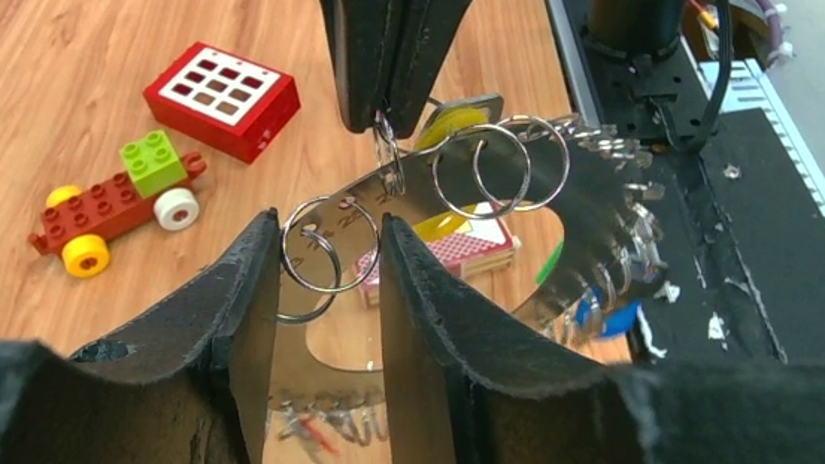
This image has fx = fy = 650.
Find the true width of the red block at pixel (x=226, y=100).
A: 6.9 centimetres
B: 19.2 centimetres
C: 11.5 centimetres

A: 6.9 centimetres

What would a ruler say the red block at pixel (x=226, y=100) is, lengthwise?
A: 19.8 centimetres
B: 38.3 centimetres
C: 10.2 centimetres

C: 10.2 centimetres

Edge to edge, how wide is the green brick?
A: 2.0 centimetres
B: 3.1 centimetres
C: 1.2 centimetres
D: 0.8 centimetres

B: 3.1 centimetres

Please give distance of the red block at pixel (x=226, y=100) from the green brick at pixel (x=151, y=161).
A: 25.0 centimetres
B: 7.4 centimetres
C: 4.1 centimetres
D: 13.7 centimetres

B: 7.4 centimetres

